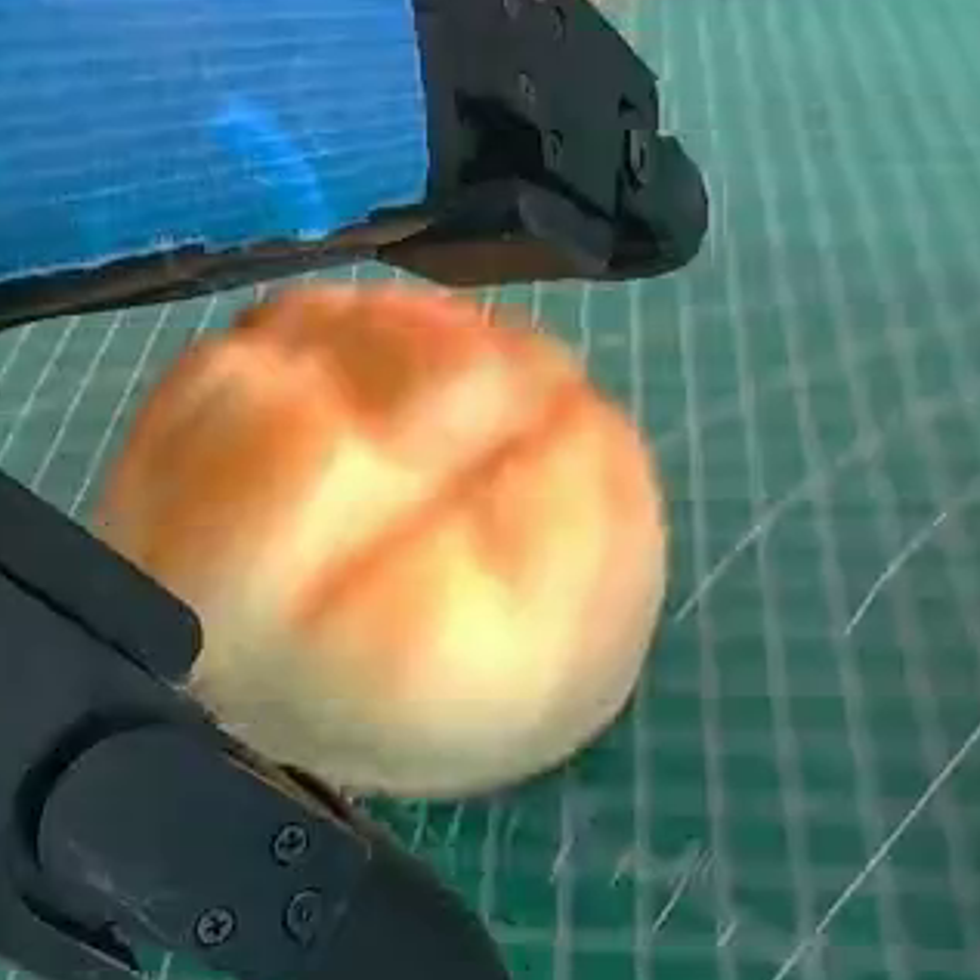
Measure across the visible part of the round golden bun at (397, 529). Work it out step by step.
Actual span ≈ 7.2 cm
Endpoints: (263, 304), (542, 772)
Span in pixels = √((542 - 263)² + (772 - 304)²) = 545 px
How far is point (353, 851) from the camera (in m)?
0.093
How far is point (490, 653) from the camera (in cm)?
14.1
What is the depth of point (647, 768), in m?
0.162
